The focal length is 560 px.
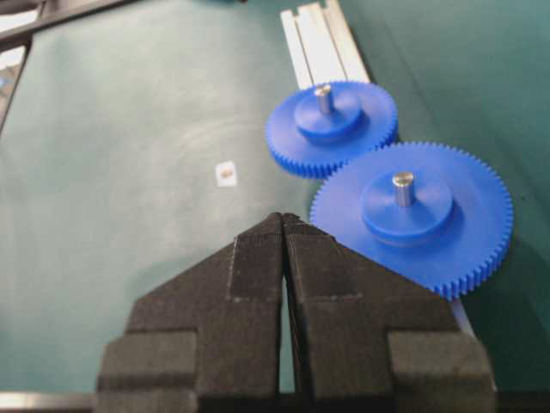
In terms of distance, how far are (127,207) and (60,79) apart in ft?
0.896

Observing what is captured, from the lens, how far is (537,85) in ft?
1.511

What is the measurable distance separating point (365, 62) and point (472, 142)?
0.152 m

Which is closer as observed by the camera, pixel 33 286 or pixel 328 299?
pixel 328 299

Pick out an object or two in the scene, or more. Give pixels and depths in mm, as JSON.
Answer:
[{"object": "wider gear", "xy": [412, 215], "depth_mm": 328}, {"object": "small gear", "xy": [331, 129], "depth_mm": 401}]

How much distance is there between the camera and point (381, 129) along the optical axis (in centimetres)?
40.3

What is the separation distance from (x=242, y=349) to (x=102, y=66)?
651 mm

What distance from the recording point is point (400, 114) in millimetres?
479

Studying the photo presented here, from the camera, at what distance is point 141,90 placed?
61.0cm

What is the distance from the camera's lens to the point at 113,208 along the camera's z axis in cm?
49.5

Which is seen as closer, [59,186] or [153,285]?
[153,285]

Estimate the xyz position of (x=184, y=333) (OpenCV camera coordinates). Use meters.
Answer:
(-0.013, 0.017, 0.081)

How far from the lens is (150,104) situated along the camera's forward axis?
0.587 m

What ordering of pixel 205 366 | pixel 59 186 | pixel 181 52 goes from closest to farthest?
pixel 205 366 → pixel 59 186 → pixel 181 52

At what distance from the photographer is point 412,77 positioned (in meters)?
0.508

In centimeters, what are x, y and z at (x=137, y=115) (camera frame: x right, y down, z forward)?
(-14.0, -10.3, 58.1)

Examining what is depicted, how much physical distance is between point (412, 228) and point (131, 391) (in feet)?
0.869

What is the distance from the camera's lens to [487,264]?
309mm
